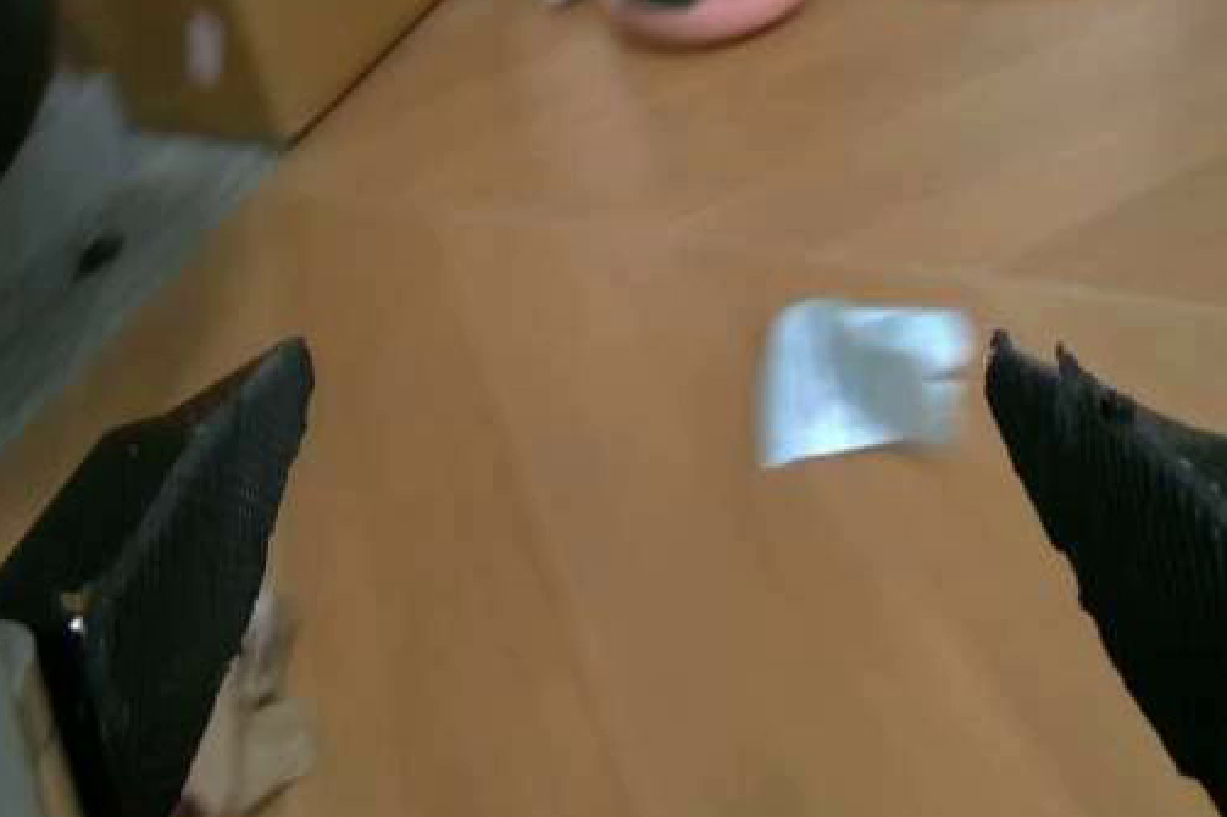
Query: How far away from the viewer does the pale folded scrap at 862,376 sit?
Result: 41.0 cm
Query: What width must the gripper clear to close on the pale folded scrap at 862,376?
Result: 10.3 cm
